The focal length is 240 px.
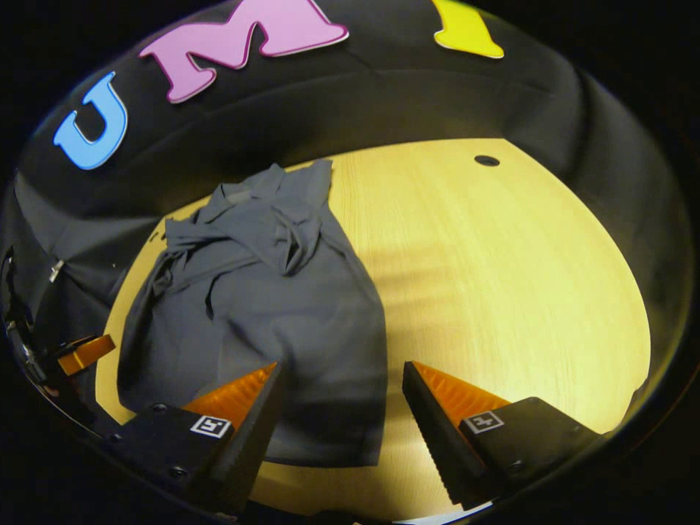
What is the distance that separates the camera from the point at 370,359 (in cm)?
20.6

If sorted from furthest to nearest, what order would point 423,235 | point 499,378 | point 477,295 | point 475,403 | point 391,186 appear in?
point 391,186
point 423,235
point 477,295
point 499,378
point 475,403

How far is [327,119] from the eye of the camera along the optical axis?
0.40 meters

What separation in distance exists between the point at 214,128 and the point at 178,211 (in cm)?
34.8

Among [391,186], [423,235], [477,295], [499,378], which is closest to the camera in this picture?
[499,378]

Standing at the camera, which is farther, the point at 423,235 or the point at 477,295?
the point at 423,235

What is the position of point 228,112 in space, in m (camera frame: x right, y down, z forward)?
(-0.238, -0.345, 0.327)

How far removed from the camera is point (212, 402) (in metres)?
0.08

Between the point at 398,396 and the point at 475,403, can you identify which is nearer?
the point at 475,403

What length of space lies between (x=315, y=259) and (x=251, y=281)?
3.98 inches

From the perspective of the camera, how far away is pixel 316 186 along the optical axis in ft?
1.33

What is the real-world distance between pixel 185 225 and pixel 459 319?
1.687 feet

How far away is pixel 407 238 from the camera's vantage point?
0.30 meters

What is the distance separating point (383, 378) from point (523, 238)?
0.27 metres

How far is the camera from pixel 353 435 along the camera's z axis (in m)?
0.15

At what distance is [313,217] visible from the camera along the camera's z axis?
0.33m

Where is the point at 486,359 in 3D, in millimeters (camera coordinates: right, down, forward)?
(132, 104, 177)

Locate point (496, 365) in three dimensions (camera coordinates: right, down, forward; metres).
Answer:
(0.141, 0.109, 0.169)

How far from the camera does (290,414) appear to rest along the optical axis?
17.3 cm

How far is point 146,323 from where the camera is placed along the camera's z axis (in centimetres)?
28.7

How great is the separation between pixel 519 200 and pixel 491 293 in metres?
0.21

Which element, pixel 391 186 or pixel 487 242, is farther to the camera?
pixel 391 186

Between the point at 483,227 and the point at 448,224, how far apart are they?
50 millimetres
